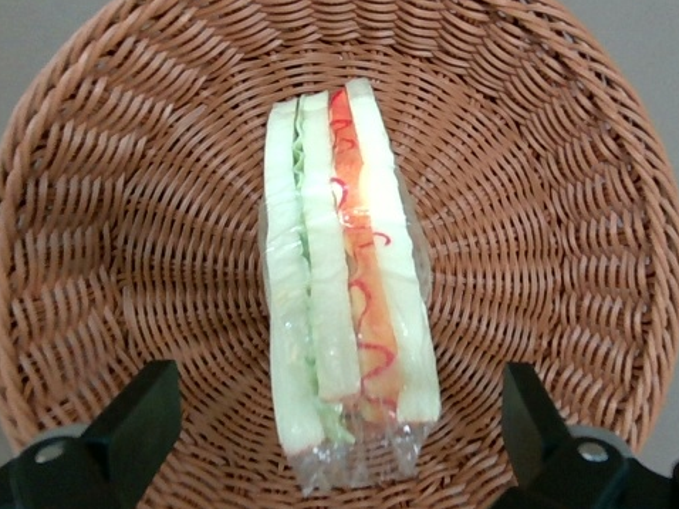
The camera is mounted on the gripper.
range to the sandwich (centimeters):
17.5
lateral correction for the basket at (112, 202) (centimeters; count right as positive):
-11.5
